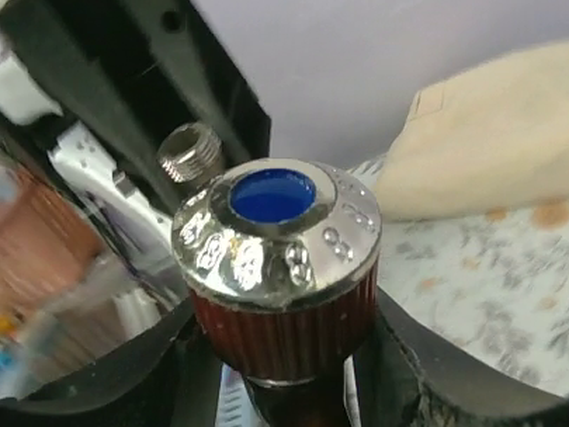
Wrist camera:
[INFO] gripper tip distance to the ribbed knob at (276, 245) (inches): 2.3
